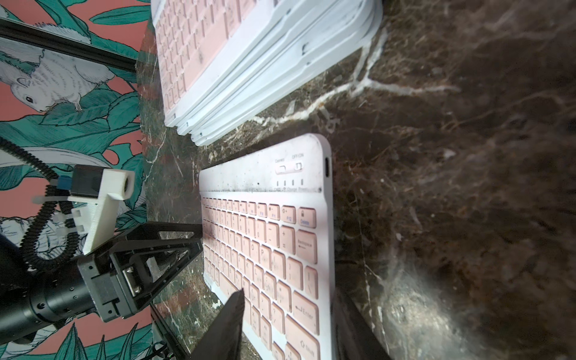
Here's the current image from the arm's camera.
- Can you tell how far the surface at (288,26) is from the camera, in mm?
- Estimated at 105 millimetres.
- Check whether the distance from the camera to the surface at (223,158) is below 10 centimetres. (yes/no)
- no
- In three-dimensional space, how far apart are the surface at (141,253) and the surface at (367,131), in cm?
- ~23.2 centimetres
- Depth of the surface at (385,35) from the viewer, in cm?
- It's roughly 10.9 centimetres from the lens.
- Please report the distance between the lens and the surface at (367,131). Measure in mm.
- 118 millimetres or so.
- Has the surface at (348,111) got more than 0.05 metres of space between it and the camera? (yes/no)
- yes
